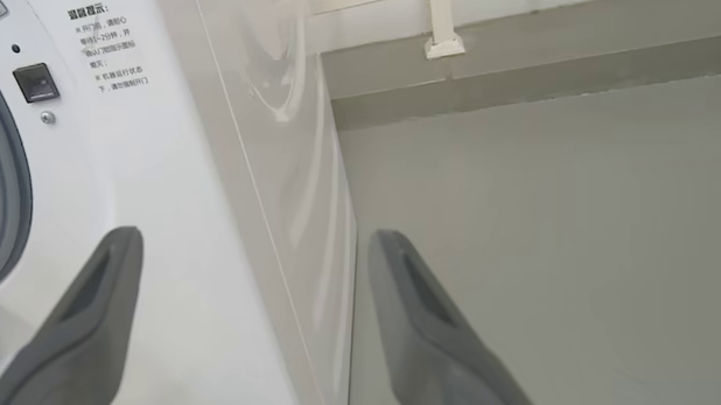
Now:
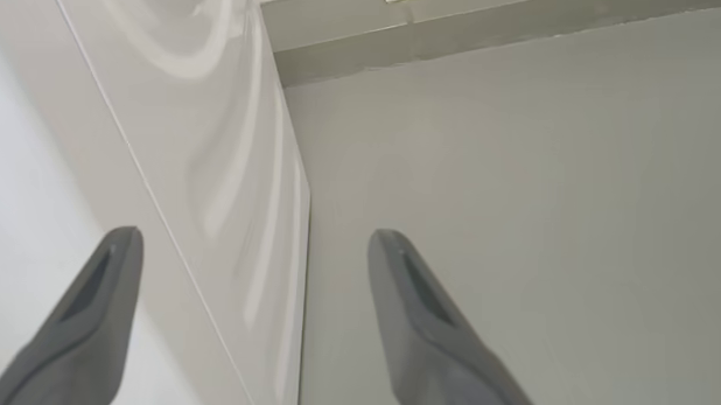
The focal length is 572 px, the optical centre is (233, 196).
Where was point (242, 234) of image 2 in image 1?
[312, 250]
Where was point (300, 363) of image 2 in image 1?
[350, 371]
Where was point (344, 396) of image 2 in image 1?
[389, 399]
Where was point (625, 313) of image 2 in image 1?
[639, 337]
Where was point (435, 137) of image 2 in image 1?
[472, 181]
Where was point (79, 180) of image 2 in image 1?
[228, 192]
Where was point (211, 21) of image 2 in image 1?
[294, 75]
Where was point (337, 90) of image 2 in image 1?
[381, 136]
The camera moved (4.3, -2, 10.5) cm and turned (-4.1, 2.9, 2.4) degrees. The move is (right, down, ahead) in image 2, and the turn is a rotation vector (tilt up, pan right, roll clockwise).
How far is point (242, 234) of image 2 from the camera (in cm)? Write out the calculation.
In image 1: (312, 250)
Lens distortion: small
Corrected for the turn = (312, 250) rotated by (4.1, -2.9, -2.4) degrees = (284, 206)
Shift in x = 284 - 242 = 42 px
Pixels from centre = 284 - 233 = 51 px
Depth = (focal length * move right - pixels from centre * move ahead) / shift = (572 * 4.3 - 51 * 10.5) / 42 = (2459.6 - 535.5) / 42 = 1924.1 / 42 = 45.8 cm
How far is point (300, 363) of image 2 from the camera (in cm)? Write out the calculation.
In image 1: (350, 371)
Lens distortion: small
Corrected for the turn = (350, 371) rotated by (4.1, -2.9, -2.4) degrees = (324, 321)
Shift in y = 321 - 363 = -42 px
Pixels from centre = 321 - 196 = 125 px
Depth = (focal length * move down - pixels from centre * move ahead) / shift = (572 * (-2) - 125 * 10.5) / (-42) = (-1144 - 1312.5) / (-42) = -2456.5 / (-42) = 58.5 cm
